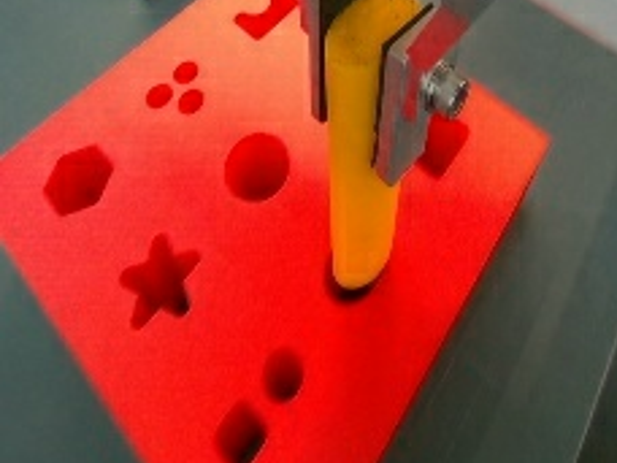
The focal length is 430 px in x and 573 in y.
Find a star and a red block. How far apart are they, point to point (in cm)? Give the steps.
Star: at (158, 285), depth ≈ 21.6 cm
Red block: at (169, 220), depth ≈ 21.4 cm
Offset in the image plane ≈ 2.6 cm
Depth offset = 21.6 − 21.4 = 0.2 cm
Distance = √(offset in the image plane² + depth offset²) = √(2.6² + 0.2²) = 2.6 cm
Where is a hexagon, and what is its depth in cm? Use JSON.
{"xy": [77, 180], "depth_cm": 24.1}
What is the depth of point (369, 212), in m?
0.160
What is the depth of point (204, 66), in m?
0.262
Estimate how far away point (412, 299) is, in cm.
19.8
